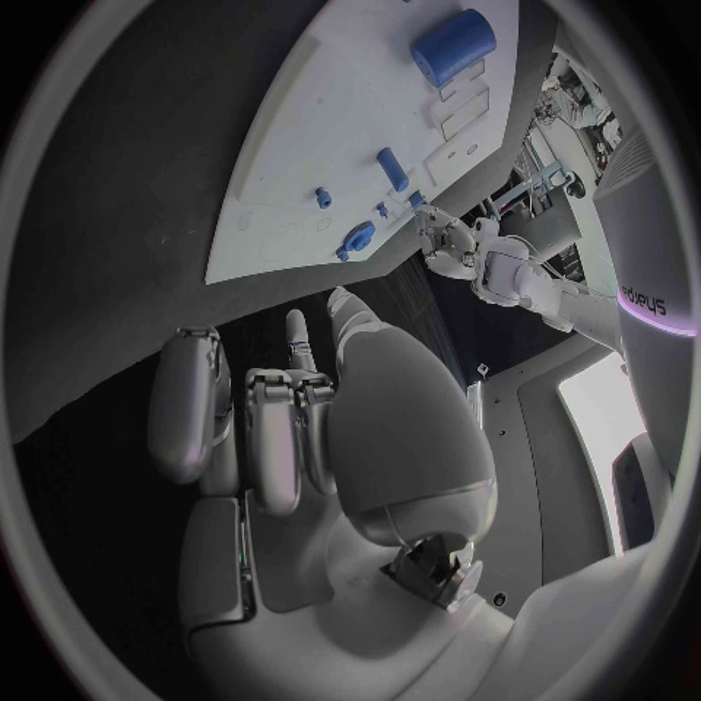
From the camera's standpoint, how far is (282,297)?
38.8cm

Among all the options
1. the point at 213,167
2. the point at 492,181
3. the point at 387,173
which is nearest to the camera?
the point at 213,167

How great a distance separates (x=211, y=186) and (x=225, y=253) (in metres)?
0.072

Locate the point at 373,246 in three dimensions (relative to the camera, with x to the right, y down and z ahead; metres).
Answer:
(0.063, -0.189, 0.422)

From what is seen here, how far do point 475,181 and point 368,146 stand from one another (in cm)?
42.7

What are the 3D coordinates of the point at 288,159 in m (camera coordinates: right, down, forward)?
(-0.042, -0.111, 0.115)

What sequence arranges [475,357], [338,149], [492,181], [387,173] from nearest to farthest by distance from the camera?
[338,149]
[387,173]
[492,181]
[475,357]

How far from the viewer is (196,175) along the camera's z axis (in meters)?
0.095

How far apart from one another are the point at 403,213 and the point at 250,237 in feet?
0.990

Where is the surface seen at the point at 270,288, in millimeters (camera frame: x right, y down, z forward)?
(-130, -85, 321)

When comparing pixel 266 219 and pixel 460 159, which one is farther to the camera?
pixel 460 159

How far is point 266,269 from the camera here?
0.837 feet

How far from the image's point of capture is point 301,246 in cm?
25.8

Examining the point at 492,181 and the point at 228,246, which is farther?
the point at 492,181

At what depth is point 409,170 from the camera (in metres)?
0.222

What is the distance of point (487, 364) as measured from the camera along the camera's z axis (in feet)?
7.367

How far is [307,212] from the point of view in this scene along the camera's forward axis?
7.96 inches

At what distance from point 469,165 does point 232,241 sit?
0.403 m

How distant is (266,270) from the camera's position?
259 mm

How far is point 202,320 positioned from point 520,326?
9.735ft

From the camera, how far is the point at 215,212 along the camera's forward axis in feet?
0.437

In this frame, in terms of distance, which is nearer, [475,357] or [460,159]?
[460,159]

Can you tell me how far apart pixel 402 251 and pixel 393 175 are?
0.532m
